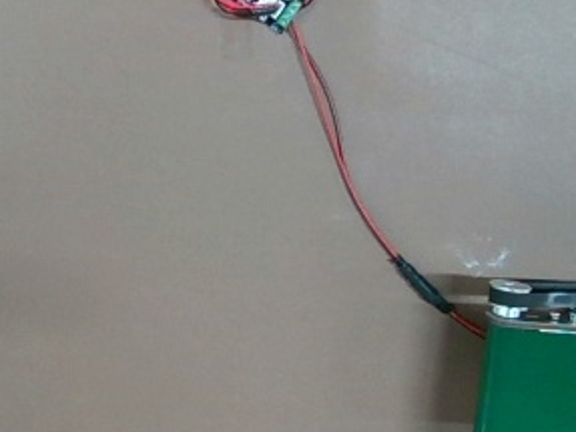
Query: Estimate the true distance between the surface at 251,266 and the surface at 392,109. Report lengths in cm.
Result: roughly 15.6 cm
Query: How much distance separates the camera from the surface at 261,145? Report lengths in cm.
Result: roughly 57.4 cm
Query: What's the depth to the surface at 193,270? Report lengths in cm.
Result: roughly 58.3 cm
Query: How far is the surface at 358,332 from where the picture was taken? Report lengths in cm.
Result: roughly 60.9 cm
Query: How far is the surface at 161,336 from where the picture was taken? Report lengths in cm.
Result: roughly 58.8 cm
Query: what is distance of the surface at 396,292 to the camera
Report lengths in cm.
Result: roughly 60.8 cm
